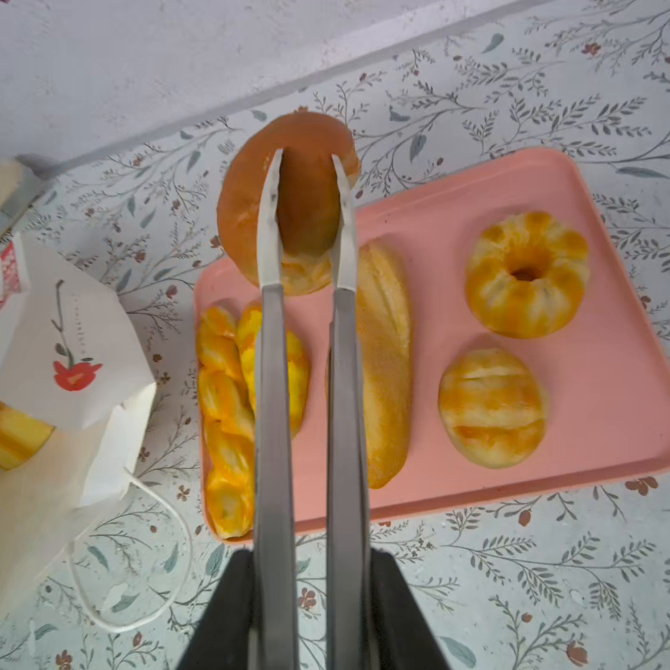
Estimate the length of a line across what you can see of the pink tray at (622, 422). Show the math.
Physical span ≈ 27.2 cm
Edges: (480, 165), (537, 493)
Span in pixels = √((537 - 480)² + (493 - 165)²) = 333 px
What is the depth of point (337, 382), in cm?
9.1
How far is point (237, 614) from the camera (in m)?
0.064
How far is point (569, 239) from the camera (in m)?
0.292
